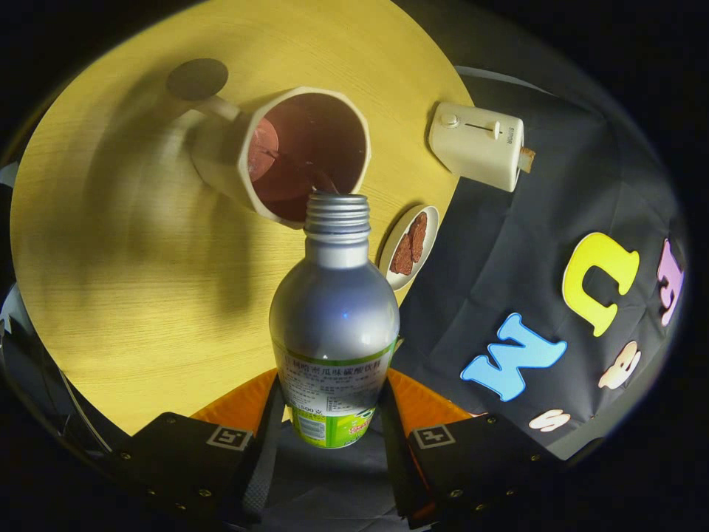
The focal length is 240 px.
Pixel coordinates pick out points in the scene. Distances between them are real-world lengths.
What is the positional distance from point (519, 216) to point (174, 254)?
79.9 cm

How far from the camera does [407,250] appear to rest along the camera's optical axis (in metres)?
0.492

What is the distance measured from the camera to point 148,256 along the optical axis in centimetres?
15.4

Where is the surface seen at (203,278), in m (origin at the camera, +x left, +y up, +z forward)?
(0.150, -0.013, 0.207)

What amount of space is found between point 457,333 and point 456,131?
661mm

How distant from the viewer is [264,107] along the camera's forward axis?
8.4cm

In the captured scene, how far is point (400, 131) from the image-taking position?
32.7 cm

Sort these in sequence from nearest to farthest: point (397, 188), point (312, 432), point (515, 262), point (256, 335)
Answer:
1. point (312, 432)
2. point (256, 335)
3. point (397, 188)
4. point (515, 262)

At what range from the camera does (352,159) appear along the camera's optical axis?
0.525 feet

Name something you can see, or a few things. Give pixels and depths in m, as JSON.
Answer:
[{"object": "round table", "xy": [136, 281], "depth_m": 0.151}, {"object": "silver bottle", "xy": [334, 318], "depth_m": 0.086}, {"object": "cup", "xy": [300, 151], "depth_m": 0.180}]

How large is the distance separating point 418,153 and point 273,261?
338 mm

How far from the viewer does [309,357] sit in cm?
8.9

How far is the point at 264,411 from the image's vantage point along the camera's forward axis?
86 millimetres

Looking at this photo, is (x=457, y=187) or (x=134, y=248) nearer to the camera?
(x=134, y=248)

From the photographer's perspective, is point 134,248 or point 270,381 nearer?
point 270,381

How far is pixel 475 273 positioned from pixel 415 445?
71.2cm

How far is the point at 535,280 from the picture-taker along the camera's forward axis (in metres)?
0.578

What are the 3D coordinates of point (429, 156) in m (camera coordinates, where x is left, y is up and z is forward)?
(-0.154, 0.251, 0.423)
